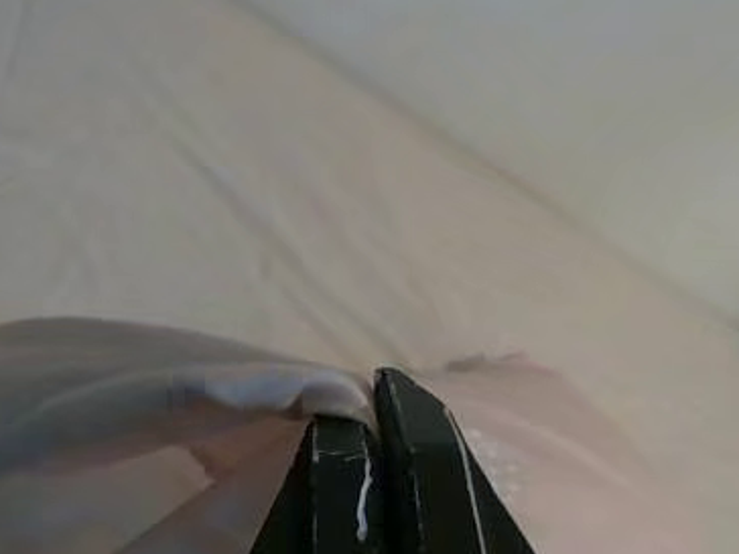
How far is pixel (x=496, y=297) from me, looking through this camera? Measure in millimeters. 844
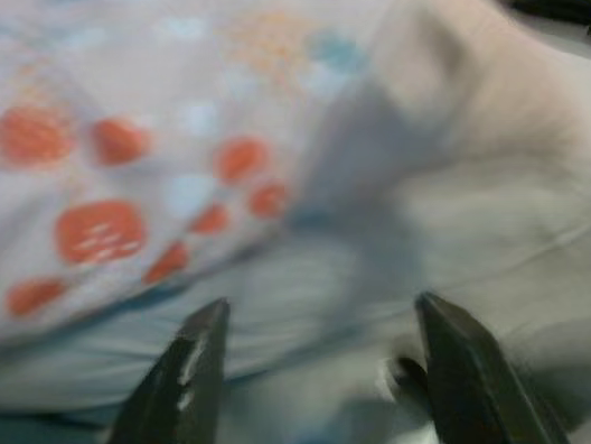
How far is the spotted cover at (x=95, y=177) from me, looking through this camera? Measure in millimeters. 232
